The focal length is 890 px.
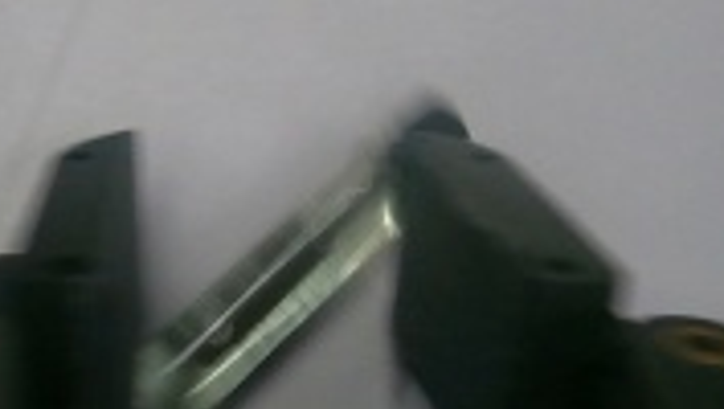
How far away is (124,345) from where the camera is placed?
0.079 m

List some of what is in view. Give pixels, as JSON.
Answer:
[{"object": "small clear glassy tube", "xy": [267, 296]}]

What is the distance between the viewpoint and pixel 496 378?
0.262ft

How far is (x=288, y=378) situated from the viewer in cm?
10.7

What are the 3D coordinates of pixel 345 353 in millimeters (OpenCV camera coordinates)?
(-2, 19, 110)

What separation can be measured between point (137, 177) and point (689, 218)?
7.4cm

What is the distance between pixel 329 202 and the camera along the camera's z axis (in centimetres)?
11.5

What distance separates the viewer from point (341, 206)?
115 mm

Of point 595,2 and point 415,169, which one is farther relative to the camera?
point 595,2

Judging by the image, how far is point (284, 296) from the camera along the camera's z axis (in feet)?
0.356

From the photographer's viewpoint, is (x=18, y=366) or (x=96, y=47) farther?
(x=96, y=47)

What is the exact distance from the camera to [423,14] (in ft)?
0.423

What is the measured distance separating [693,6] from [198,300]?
8.5 centimetres

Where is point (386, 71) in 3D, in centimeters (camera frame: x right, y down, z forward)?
(0.3, -1.8, 12.5)

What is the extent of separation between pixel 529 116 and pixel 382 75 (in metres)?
0.021

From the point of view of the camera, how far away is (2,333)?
0.230ft

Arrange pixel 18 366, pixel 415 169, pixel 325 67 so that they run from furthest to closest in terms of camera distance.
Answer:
pixel 325 67 > pixel 415 169 > pixel 18 366
